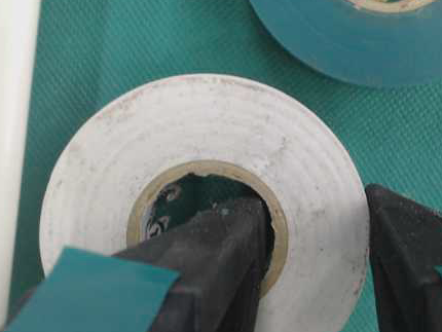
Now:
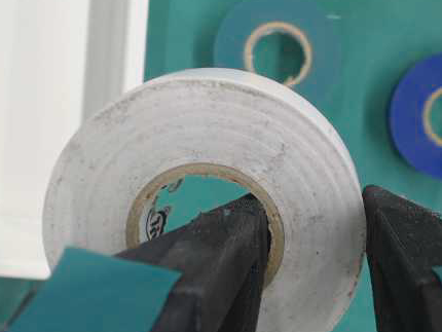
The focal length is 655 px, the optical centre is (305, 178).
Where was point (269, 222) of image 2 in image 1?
moved
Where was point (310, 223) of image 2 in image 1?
moved
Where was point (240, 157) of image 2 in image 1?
moved
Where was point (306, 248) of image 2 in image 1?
moved
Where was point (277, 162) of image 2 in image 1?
moved
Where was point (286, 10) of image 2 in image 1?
out of view
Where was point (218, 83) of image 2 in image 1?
moved
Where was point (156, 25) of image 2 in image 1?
out of view
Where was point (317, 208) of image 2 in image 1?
moved
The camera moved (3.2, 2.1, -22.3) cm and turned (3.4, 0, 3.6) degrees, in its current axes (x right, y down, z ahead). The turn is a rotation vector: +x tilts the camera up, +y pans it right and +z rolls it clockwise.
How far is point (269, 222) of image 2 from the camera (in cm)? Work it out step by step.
In image 1: it moved, so can't triangulate
Estimated depth ≈ 14.7 cm
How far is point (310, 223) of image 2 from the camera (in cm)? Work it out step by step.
In image 1: it moved, so can't triangulate
Estimated depth ≈ 14.8 cm
